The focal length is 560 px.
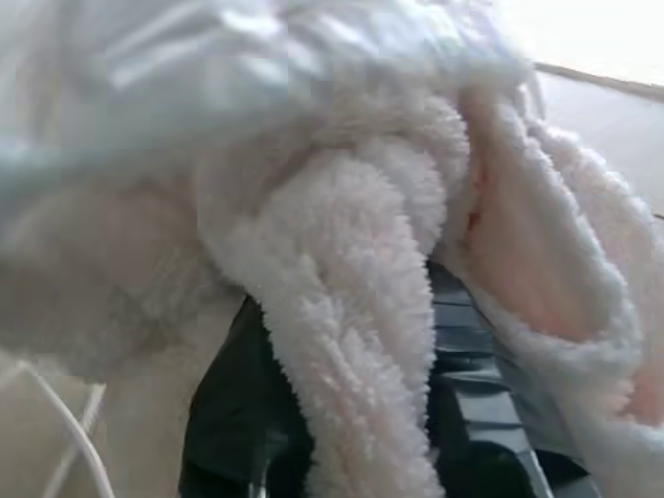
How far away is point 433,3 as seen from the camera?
79 mm

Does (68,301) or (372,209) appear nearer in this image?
(372,209)

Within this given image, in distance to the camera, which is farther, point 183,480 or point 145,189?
point 145,189

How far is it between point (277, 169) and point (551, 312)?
43mm

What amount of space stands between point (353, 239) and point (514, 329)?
0.104 ft

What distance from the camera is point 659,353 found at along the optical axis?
3.48 inches

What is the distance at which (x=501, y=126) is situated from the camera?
81 mm

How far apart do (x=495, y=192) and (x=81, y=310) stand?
70mm

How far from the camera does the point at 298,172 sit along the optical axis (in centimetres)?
7.0

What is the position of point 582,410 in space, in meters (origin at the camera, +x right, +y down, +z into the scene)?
(0.033, 0.022, 0.079)

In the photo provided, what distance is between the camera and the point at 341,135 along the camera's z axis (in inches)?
2.74

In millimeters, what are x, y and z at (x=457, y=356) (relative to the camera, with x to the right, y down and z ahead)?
(13, 11, 62)

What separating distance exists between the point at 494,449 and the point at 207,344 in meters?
0.047

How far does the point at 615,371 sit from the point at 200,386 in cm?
5.4

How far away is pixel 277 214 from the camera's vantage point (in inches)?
2.60

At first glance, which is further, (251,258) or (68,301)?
(68,301)

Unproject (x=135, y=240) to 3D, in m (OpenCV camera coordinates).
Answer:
(-0.031, -0.001, 0.086)

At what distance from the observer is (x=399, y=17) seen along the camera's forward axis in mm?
74

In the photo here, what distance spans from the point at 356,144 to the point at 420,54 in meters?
0.015

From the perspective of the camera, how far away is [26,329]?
0.096 metres

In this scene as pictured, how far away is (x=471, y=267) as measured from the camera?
0.087 meters
